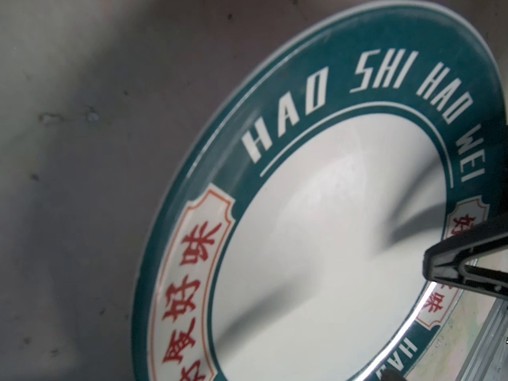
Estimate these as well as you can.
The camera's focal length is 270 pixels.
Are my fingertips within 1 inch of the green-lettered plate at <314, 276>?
no
